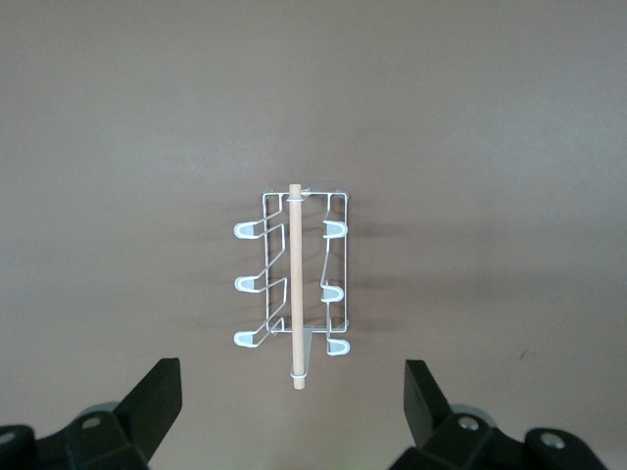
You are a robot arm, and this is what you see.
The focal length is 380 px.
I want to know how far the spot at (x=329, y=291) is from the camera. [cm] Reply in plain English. In this image, the depth of the spot at (x=329, y=291) is roughly 46.1cm.
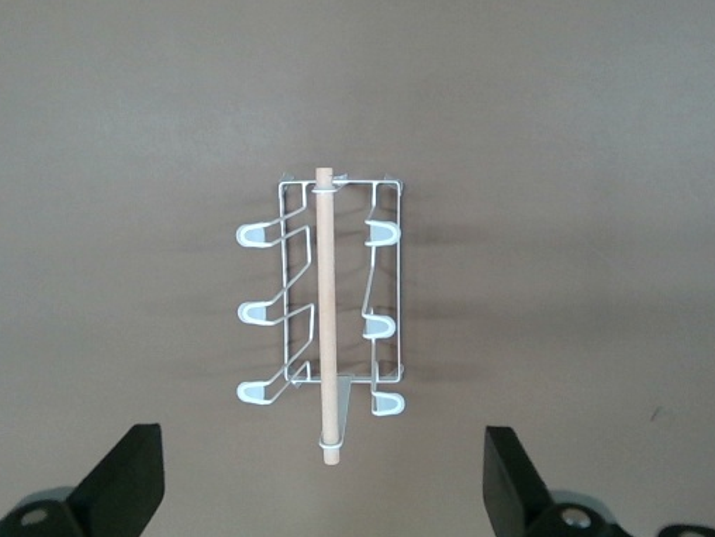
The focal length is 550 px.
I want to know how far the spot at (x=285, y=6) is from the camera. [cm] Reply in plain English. In this image, the depth of the spot at (x=285, y=6) is roughly 56.8cm.
